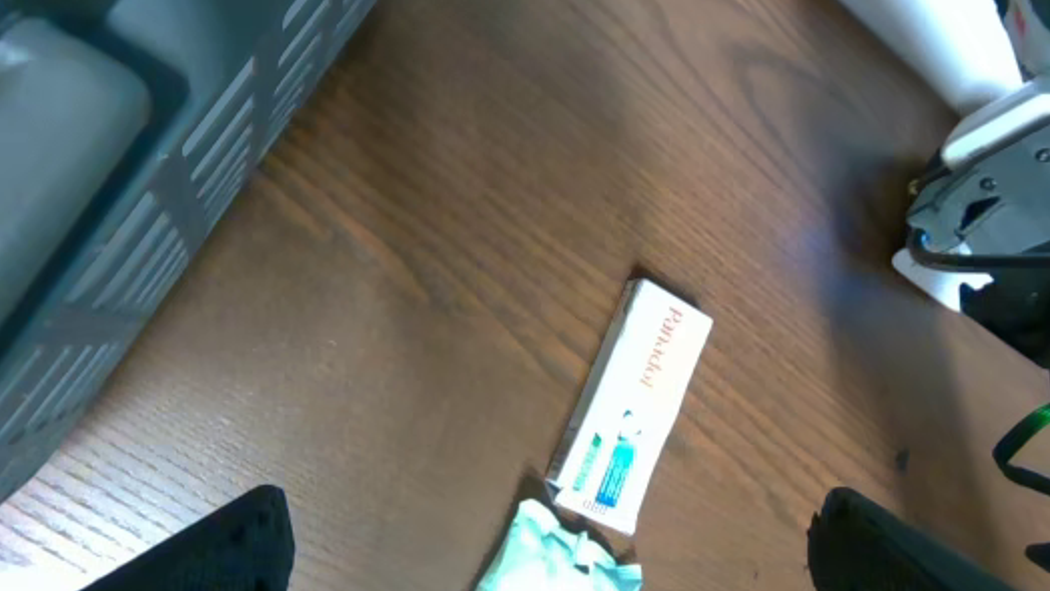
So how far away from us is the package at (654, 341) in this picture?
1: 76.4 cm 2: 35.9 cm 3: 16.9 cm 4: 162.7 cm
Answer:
2
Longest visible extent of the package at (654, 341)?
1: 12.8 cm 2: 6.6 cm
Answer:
1
